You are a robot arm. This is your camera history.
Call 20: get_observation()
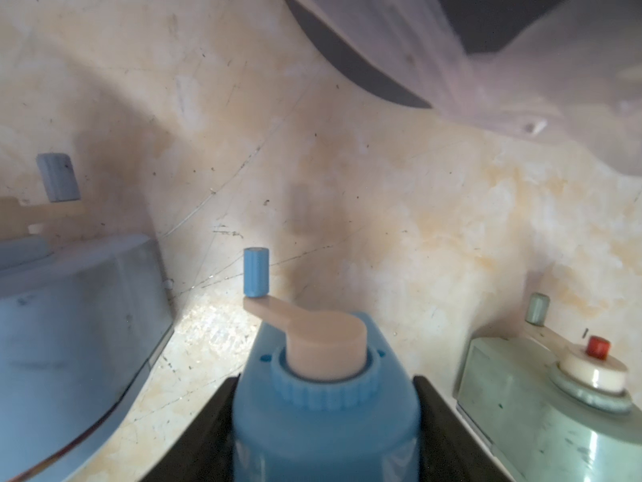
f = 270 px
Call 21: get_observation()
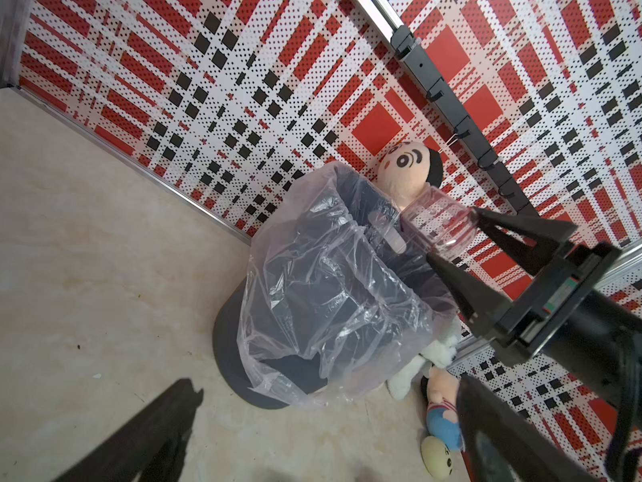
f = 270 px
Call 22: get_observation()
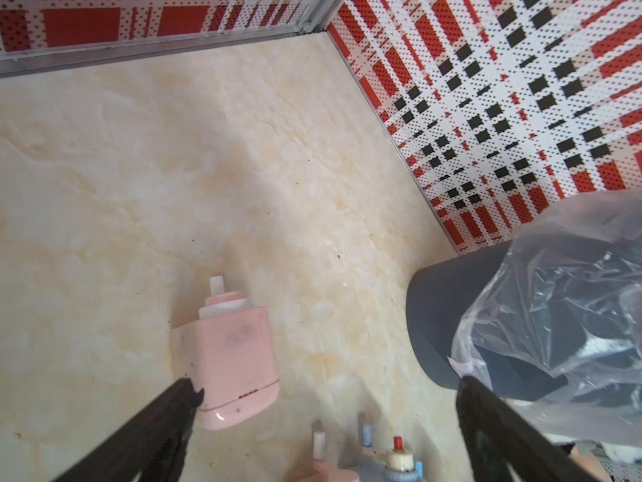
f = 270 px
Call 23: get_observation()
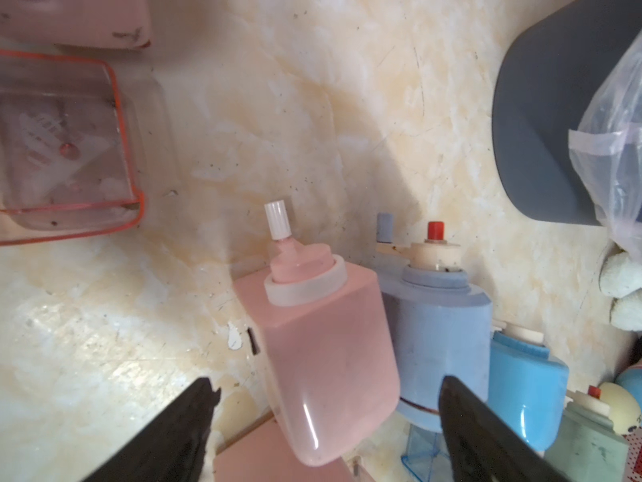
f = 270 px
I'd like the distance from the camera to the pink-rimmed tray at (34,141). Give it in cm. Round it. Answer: 12 cm
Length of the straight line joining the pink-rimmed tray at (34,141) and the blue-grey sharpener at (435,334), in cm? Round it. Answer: 19 cm
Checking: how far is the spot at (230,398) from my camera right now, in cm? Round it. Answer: 17 cm
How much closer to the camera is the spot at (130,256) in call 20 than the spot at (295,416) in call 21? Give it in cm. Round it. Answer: 30 cm
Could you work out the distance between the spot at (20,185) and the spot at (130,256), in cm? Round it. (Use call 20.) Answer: 7 cm
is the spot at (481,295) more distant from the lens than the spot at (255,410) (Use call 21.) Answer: No
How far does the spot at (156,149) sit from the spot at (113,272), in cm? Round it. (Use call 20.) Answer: 7 cm
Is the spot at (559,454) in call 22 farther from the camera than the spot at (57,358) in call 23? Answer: No
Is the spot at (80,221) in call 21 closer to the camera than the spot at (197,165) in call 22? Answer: No
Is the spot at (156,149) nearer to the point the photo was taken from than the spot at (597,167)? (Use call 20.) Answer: Yes
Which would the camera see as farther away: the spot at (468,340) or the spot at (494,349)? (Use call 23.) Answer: The spot at (494,349)
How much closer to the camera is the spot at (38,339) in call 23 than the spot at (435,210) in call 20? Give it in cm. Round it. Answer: 6 cm
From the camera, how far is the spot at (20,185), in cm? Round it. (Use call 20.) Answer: 13 cm
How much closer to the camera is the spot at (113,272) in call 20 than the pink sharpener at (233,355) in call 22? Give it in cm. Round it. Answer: 7 cm
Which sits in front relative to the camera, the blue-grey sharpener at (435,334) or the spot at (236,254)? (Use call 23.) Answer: The blue-grey sharpener at (435,334)
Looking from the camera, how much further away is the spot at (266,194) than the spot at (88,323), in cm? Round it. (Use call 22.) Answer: 13 cm
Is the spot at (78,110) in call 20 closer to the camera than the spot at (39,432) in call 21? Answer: Yes
